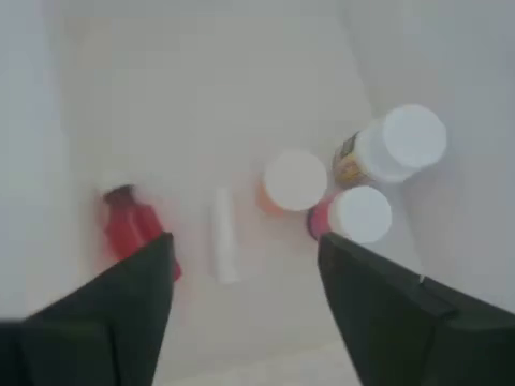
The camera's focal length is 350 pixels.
How far should the end effector advance along its axis to be level with the red bottle seen at (x=134, y=225)?
a. 165mm b. 490mm c. 842mm d. 285mm

a

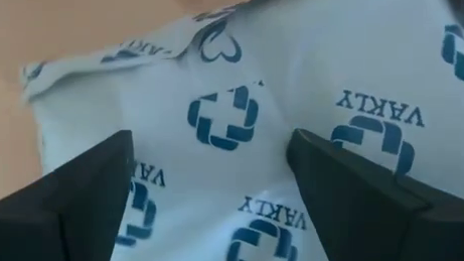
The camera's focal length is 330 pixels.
How far should the end effector advance along its axis to be level with the white printed packet seen at (x=344, y=54)?

12mm

